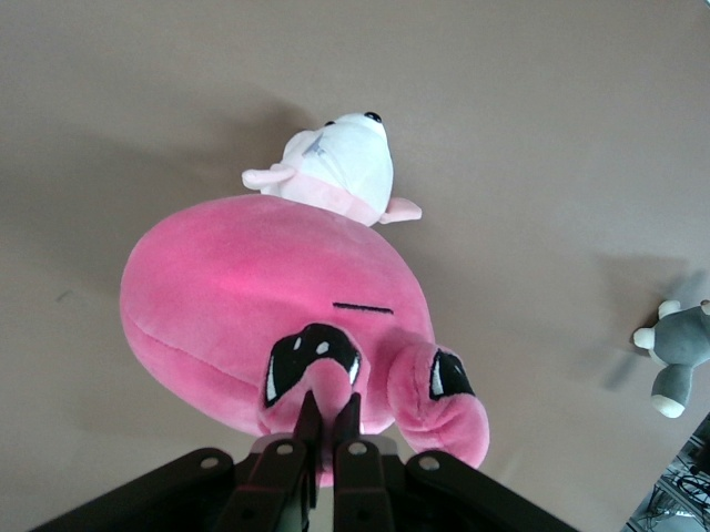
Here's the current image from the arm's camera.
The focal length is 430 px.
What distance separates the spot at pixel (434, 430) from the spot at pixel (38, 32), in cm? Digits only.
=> 46.9
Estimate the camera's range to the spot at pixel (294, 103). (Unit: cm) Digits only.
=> 47.2
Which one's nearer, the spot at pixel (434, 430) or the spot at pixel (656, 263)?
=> spot at pixel (434, 430)
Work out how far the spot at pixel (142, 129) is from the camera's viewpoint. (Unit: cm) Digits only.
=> 43.4
